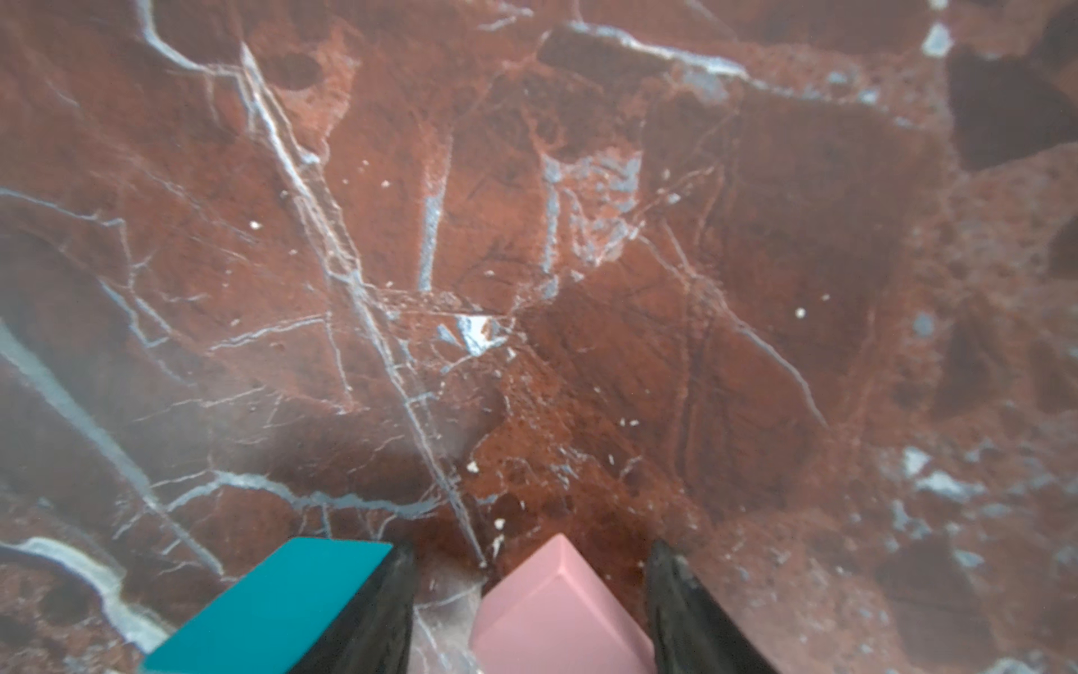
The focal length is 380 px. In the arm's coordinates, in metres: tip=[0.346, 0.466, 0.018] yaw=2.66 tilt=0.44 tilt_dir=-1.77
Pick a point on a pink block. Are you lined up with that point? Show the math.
Pink block: pixel (552, 621)
Going straight down, the gripper lands at: (521, 557)
Error right in the image ≈ 0.007 m
Error up in the image ≈ -0.007 m
Image right, in the arm's axes = (cos(yaw), sin(yaw)) = (cos(2.66), sin(2.66)) = (-0.886, 0.463)
Image up, in the arm's axes = (-sin(yaw), cos(yaw)) = (-0.463, -0.886)
Move = error right · image right + error up · image up = 0.007 · (-0.886, 0.463) + (-0.007) · (-0.463, -0.886) = (-0.003, 0.009) m
Goal = tip + move = (0.346, 0.466) + (-0.003, 0.009) = (0.343, 0.475) m
Distance to move = √((-0.003)² + 0.009²) = 0.009 m
Lined up (within 0.02 m)? 0.009 < 0.02, so yes
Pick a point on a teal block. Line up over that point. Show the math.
Teal block: pixel (264, 623)
Going straight down, the gripper lands at: (521, 557)
Error right in the image ≈ -0.050 m
Error up in the image ≈ -0.002 m
Image right, in the arm's axes = (cos(yaw), sin(yaw)) = (cos(2.66), sin(2.66)) = (-0.886, 0.463)
Image up, in the arm's axes = (-sin(yaw), cos(yaw)) = (-0.463, -0.886)
Move = error right · image right + error up · image up = -0.050 · (-0.886, 0.463) + (-0.002) · (-0.463, -0.886) = (0.045, -0.021) m
Goal = tip + move = (0.346, 0.466) + (0.045, -0.021) = (0.391, 0.445) m
Distance to move = √(0.045² + (-0.021)²) = 0.050 m
Already lined up (within 0.02 m)? 0.050 ≥ 0.02, so no
